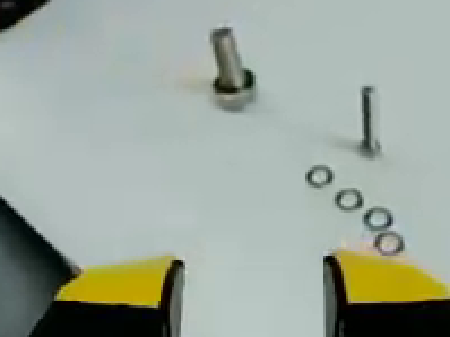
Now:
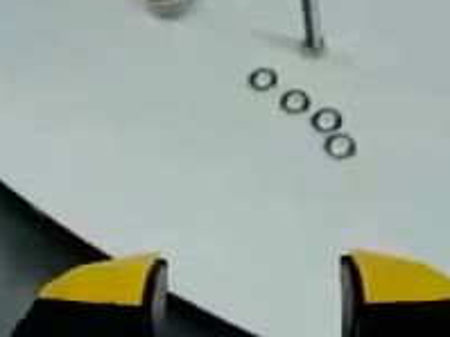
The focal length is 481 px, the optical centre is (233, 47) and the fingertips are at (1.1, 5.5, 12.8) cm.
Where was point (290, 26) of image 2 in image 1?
[349, 127]
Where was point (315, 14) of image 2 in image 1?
[374, 119]
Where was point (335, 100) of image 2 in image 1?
[387, 200]
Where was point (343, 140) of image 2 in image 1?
[392, 238]
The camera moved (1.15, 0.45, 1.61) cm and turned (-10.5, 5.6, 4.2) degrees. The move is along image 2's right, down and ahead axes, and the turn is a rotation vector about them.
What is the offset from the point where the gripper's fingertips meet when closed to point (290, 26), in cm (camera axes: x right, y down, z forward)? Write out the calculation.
Match in image 1: (349, 127)
Lens distortion: too large to triangulate
Estimated depth ≈ 34.4 cm
Right of the camera = (x - centre x) * depth / focal length = (290 - 233) * 34.4 / 481 = 4.1 cm
Down from the camera = (y - centre y) * depth / focal length = (26 - 47) * 34.4 / 481 = -1.5 cm
From the fingertips = (right, down, depth) - fingertips = (4.1, -1.5, 34.4) - (1.1, 5.5, 12.8) = (3.0, -7.0, 21.6) cm
Between the fingers? no
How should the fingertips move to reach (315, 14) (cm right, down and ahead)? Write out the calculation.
Match in image 1: (374, 119)
Lens distortion: too large to triangulate
Estimated depth ≈ 29.8 cm
Right of the camera = (x - centre x) * depth / focal length = (315 - 233) * 29.8 / 481 = 5.1 cm
Down from the camera = (y - centre y) * depth / focal length = (14 - 47) * 29.8 / 481 = -2.0 cm
From the fingertips = (right, down, depth) - fingertips = (5.1, -2.0, 29.8) - (1.1, 5.5, 12.8) = (4.0, -7.5, 17.0) cm
Between the fingers? no
